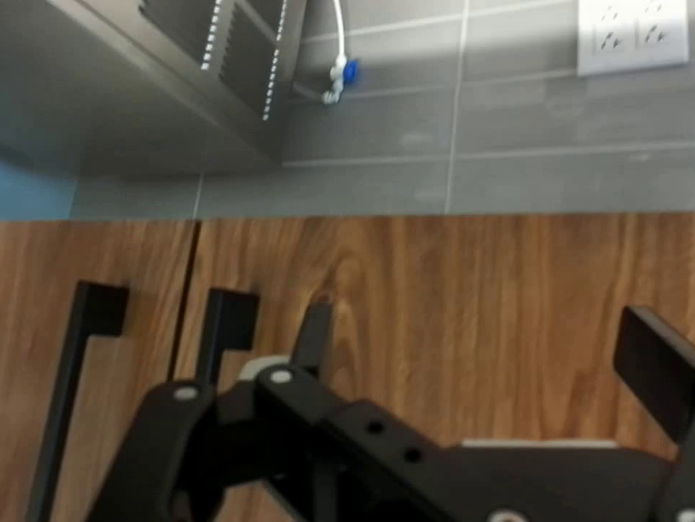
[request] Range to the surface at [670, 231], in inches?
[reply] about 9.1 in
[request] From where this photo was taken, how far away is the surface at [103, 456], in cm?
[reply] about 34.5 cm
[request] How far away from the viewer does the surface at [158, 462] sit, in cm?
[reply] about 9.0 cm
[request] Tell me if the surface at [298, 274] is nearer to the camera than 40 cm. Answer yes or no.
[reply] yes
